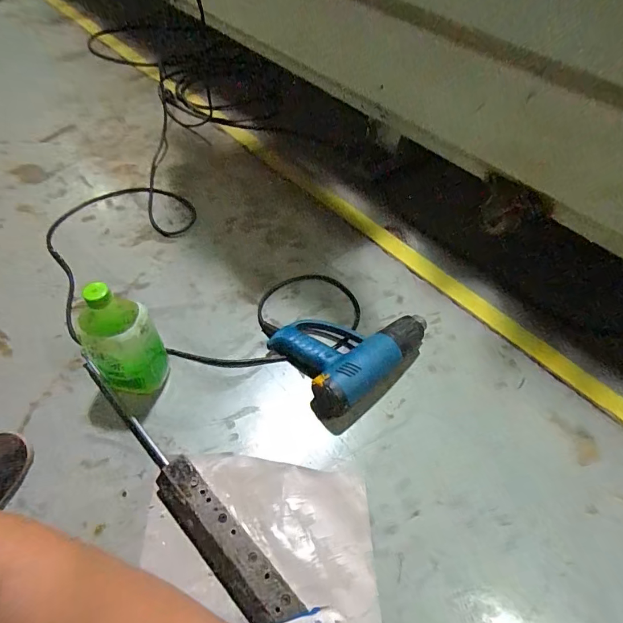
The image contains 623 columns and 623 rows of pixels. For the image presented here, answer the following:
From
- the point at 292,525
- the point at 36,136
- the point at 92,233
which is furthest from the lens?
the point at 36,136

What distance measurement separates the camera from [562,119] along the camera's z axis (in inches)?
26.22

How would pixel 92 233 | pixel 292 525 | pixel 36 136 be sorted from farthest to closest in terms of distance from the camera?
pixel 36 136, pixel 92 233, pixel 292 525

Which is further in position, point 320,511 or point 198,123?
point 198,123

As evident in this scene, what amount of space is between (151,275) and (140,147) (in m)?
0.428

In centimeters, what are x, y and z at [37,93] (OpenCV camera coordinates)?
(-81.2, -64.7, 120.3)

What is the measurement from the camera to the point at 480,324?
779mm

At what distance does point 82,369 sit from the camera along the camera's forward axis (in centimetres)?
66.7

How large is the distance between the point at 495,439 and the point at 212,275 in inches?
22.90

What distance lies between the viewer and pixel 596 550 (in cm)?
55.5

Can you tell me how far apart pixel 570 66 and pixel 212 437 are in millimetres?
775

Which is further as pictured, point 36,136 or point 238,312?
point 36,136

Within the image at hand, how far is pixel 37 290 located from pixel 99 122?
596mm

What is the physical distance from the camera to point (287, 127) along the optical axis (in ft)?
3.311

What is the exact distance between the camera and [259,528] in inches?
21.56

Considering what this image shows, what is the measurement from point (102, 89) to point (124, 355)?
3.463 feet

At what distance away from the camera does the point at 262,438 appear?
620mm

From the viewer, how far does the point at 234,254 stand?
0.842m

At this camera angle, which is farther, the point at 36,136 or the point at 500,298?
the point at 36,136

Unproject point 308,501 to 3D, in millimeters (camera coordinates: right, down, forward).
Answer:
(-4, 268, 571)

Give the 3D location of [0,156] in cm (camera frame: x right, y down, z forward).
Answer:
(-76.4, -38.1, 99.5)

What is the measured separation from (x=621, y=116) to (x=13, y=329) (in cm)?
104.2

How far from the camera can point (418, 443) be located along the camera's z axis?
63.1cm
